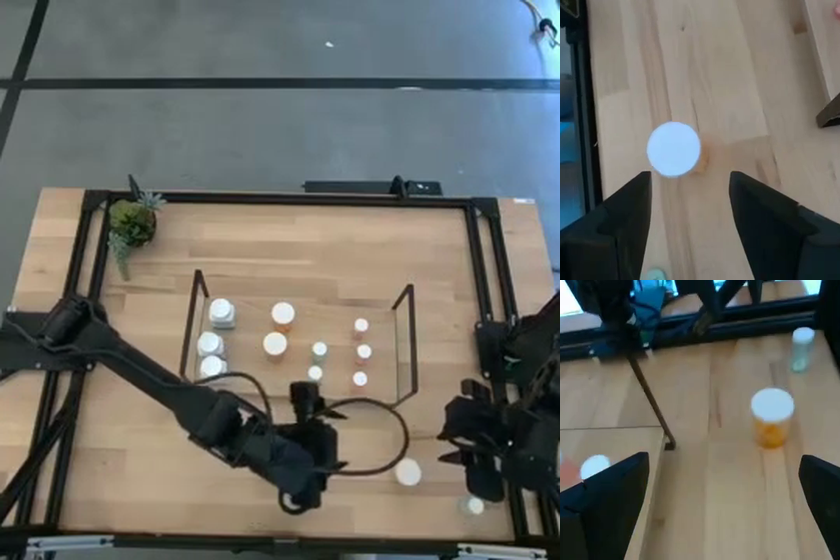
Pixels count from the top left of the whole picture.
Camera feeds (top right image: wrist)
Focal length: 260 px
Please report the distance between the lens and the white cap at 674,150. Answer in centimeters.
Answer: 21.1 centimeters.
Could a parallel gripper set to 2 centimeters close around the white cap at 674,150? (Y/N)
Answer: N.
